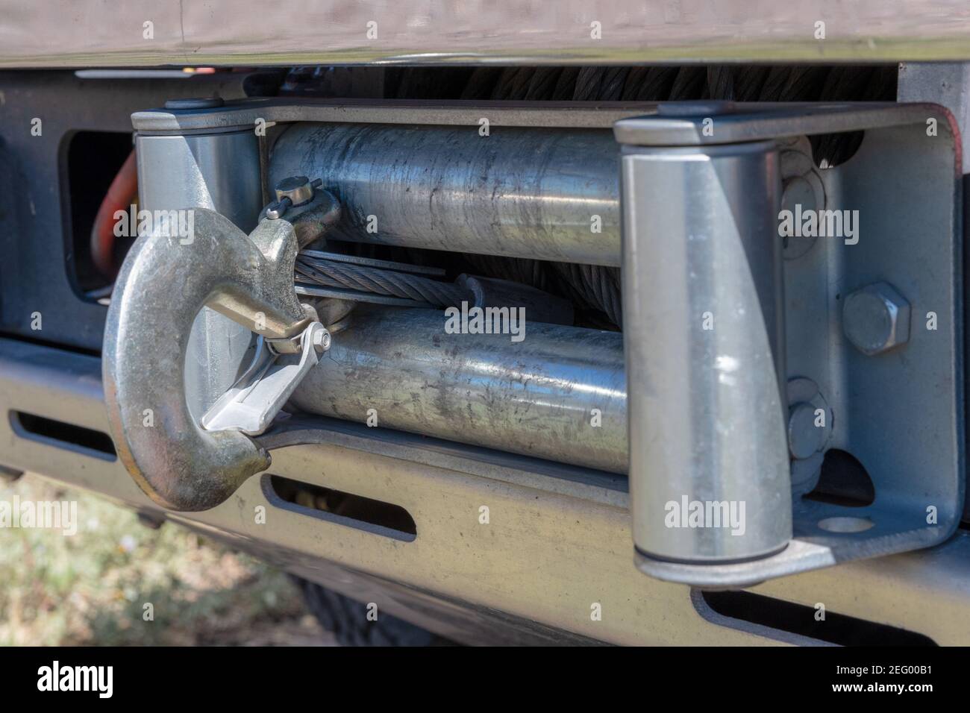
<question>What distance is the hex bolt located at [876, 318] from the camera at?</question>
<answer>577mm.</answer>
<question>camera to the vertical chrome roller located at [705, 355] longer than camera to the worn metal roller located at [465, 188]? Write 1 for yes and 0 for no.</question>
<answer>0</answer>
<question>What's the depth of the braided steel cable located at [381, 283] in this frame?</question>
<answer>676mm.</answer>
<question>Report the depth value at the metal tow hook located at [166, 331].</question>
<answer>594mm.</answer>
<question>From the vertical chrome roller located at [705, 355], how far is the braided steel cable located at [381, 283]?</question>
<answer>180mm.</answer>
